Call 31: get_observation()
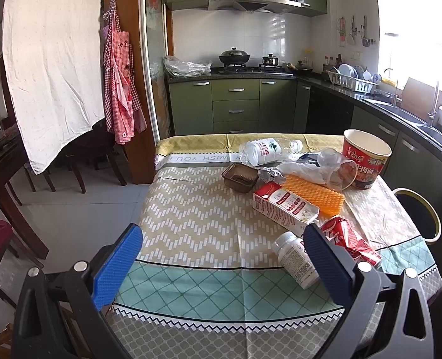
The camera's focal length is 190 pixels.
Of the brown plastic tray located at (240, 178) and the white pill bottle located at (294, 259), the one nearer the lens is the white pill bottle.
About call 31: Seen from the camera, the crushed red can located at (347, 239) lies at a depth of 21.7 cm.
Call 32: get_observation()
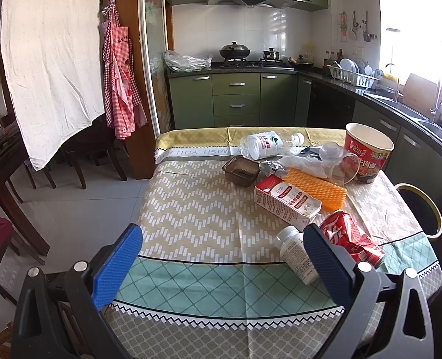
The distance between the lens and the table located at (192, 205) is 36.0 cm.
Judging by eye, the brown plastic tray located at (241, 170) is 39.6 cm from the camera.
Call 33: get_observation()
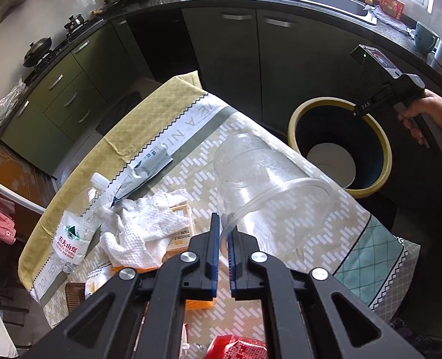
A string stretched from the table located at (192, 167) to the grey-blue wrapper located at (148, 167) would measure 6.7 cm.
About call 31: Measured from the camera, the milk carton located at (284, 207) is 31.4 cm away.
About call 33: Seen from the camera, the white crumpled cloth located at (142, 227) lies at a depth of 23.4 cm.
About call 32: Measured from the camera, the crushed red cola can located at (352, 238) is 20.8 cm away.
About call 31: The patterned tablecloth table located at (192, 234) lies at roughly 32.0 cm from the camera.
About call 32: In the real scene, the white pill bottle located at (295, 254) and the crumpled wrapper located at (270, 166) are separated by 18.4 cm, point to point.
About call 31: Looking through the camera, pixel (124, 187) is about 156.6 cm away.
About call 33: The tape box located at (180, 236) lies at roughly 23.3 cm from the camera.
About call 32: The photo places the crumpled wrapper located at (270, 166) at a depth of 36.2 cm.
